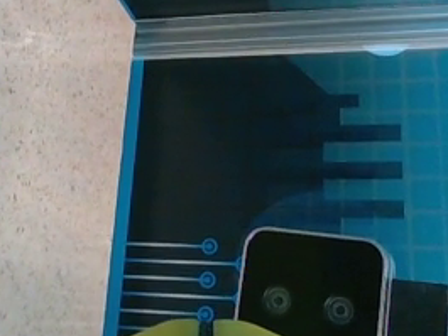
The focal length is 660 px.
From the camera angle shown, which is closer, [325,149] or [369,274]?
[369,274]

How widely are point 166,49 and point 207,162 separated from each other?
0.150m

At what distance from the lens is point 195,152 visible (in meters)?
0.777

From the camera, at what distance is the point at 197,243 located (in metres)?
0.746

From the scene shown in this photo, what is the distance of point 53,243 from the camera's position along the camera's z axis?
1.828 ft

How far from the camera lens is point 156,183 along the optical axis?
77.7cm

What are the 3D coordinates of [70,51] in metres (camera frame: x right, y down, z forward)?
(-0.140, -0.106, 0.587)

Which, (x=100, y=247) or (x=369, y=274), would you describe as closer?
(x=369, y=274)

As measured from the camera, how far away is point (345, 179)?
734 millimetres

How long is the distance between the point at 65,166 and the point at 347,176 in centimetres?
31.6

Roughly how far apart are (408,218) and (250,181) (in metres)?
0.174

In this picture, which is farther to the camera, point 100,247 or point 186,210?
point 186,210

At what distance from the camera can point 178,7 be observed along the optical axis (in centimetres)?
76.8

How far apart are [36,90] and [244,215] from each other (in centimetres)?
30.3

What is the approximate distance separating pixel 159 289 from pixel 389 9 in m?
0.410

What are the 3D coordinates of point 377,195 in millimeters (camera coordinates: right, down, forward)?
(166, 28, 723)

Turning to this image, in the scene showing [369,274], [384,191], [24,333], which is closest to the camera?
[369,274]

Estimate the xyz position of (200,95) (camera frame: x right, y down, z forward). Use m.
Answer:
(-0.029, -0.089, 0.797)

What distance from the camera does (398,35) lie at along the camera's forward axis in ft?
2.456

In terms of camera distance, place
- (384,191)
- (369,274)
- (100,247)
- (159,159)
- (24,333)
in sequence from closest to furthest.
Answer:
(369,274)
(24,333)
(100,247)
(384,191)
(159,159)

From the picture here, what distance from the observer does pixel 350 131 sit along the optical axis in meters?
0.748

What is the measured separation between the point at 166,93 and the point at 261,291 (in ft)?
2.059

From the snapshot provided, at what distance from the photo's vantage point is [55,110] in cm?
55.7
